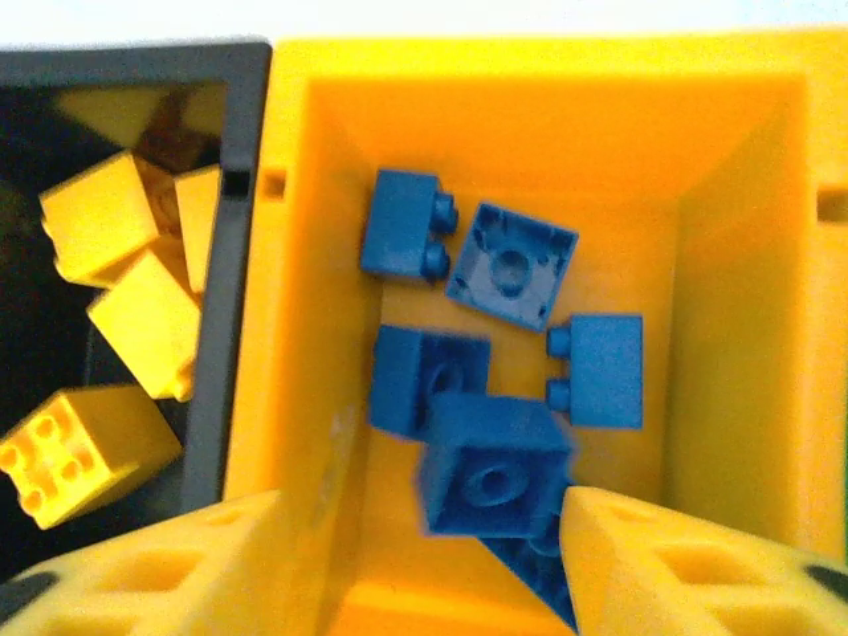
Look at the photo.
Question: To touch the falling blue brick at 497,485 and then the yellow bricks at 100,217, should the gripper travel to the right or left?
Answer: left

Question: If this photo were printed across a two-page spread, which page would the black bin at 227,265 be on, left or right?
Answer: left

Question: To tow the yellow bricks at 100,217 further from the centre of the photo, which side of it should the rope be tied to, right or left?
Answer: left

Question: If this image were projected onto a see-through screen, is the black bin at 227,265 on the right or left for viewers behind the screen?
Answer: right

